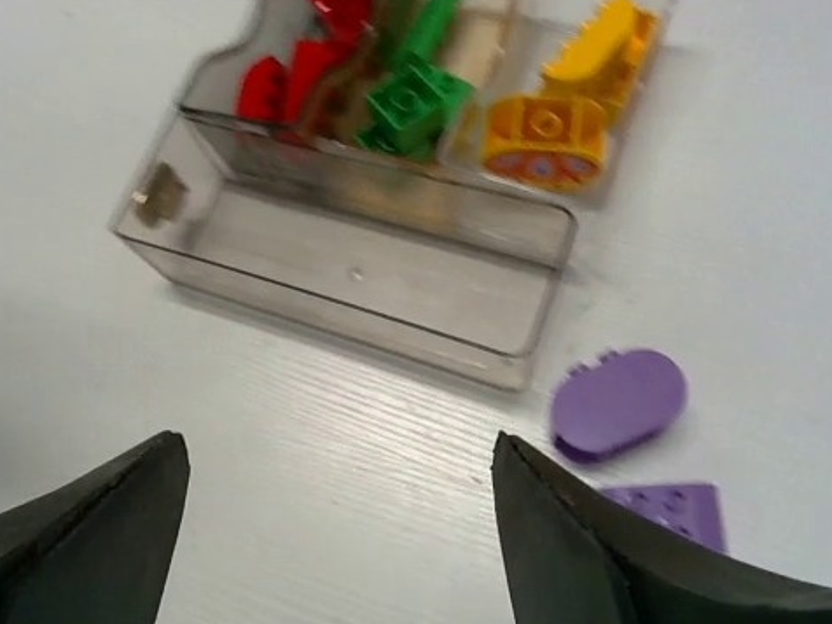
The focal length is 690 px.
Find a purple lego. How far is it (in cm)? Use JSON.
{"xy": [614, 404], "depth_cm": 31.4}
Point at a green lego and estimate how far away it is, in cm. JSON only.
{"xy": [423, 41], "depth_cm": 39.9}
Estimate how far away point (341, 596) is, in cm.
34.4
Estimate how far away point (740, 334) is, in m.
0.344
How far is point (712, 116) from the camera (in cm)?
38.2
